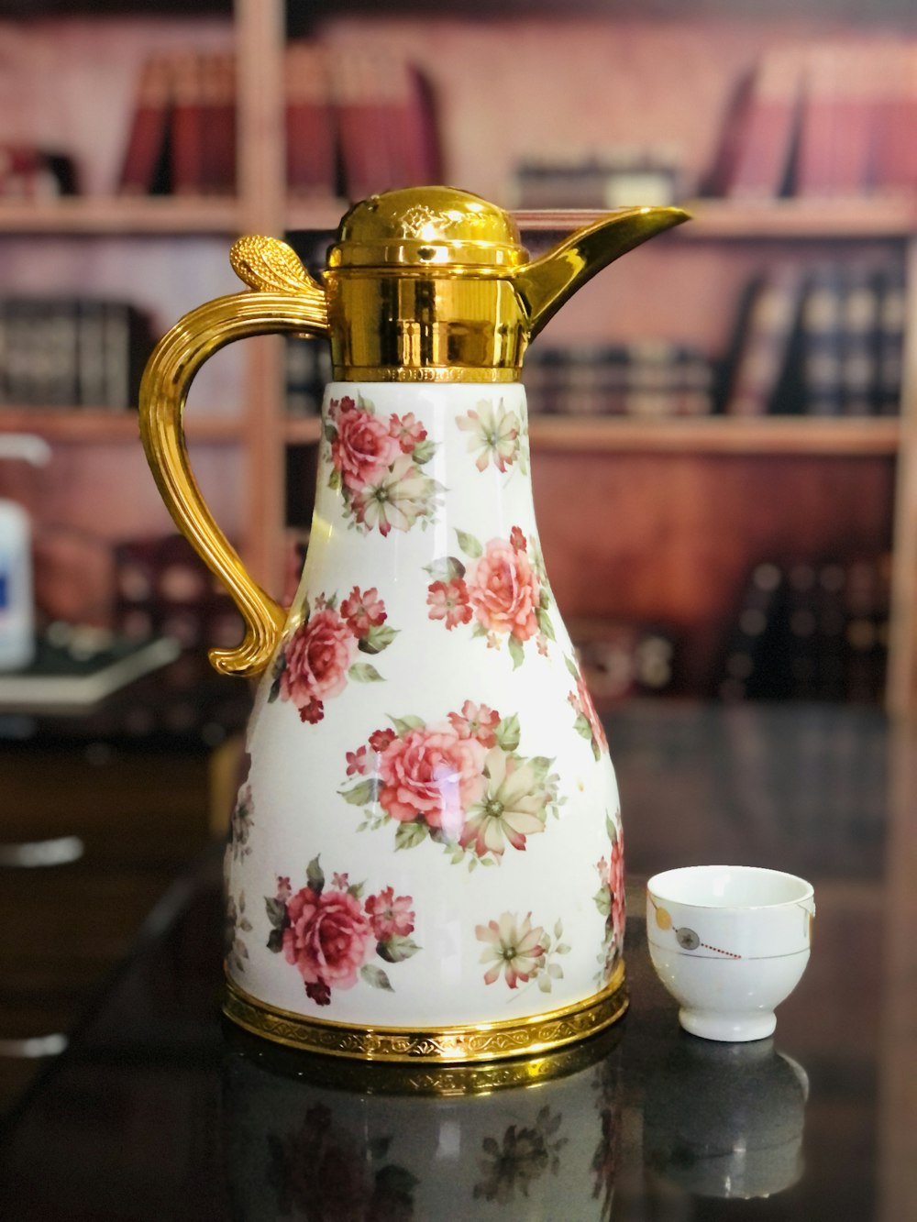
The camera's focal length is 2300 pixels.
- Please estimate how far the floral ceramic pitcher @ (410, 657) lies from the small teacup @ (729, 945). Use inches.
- About 5.8 in.
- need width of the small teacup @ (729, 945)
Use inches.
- 2.4 in
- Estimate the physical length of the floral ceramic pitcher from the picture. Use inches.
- 11.6 in, roughly.
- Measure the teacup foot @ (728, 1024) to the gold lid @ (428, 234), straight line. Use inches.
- I get 11.5 in.
